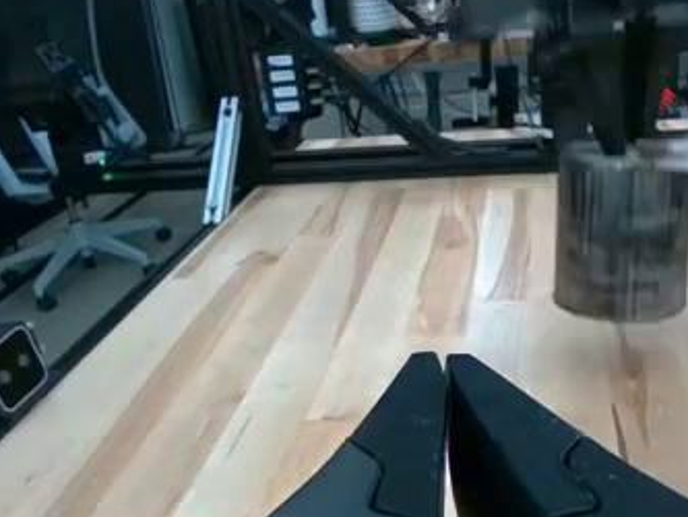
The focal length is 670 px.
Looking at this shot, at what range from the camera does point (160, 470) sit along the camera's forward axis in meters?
0.38

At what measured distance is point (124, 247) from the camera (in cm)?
284.1

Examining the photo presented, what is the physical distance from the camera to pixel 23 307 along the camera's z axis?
266.9cm

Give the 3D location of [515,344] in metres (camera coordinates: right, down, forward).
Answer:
(0.114, 0.057, 0.436)

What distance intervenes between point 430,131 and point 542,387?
1.408 ft

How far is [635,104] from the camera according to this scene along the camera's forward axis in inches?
14.33

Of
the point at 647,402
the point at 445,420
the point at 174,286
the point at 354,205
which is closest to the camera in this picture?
the point at 445,420

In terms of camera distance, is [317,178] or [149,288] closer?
[149,288]

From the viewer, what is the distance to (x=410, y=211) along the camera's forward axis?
2.202ft

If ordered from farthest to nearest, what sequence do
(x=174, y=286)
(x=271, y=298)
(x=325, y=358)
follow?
(x=174, y=286), (x=271, y=298), (x=325, y=358)

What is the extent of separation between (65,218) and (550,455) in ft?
12.03

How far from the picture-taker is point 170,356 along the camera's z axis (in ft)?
1.59

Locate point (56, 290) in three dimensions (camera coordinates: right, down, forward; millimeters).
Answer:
(-1144, 130, 2763)

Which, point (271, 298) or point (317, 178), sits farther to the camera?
point (317, 178)

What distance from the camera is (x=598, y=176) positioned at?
0.36 m

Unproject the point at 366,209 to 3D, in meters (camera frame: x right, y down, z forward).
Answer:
(0.025, -0.050, 0.695)

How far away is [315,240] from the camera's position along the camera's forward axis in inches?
25.17

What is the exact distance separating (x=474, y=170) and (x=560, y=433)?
691mm

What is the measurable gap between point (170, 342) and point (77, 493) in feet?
0.49

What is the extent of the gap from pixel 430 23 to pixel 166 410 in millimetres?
1588

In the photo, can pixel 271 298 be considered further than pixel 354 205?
No

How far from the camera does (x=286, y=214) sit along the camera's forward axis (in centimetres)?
71.4

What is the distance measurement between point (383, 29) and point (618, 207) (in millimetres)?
1600
